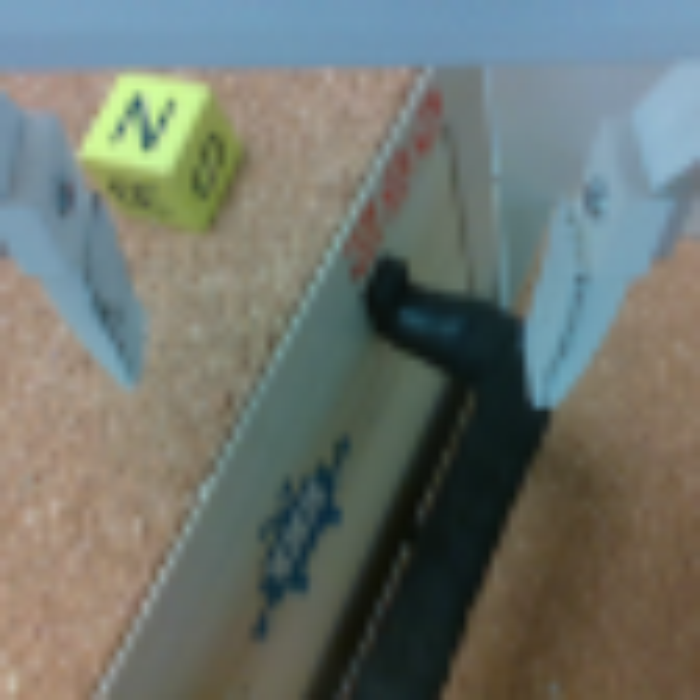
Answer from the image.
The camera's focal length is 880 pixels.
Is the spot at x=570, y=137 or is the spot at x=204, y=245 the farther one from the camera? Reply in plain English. The spot at x=570, y=137 is deeper.
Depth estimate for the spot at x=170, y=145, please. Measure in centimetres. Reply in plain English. Depth: 27.0 centimeters.
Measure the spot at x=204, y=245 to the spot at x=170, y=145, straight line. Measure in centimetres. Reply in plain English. Looks like 3.7 centimeters.
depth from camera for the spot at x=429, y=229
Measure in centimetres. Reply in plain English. That's 37.3 centimeters.
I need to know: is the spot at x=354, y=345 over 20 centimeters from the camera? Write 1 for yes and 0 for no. 1
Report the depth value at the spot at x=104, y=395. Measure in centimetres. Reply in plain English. 27.7 centimeters.
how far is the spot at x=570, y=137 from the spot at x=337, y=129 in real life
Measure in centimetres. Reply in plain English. 21.4 centimeters or so.
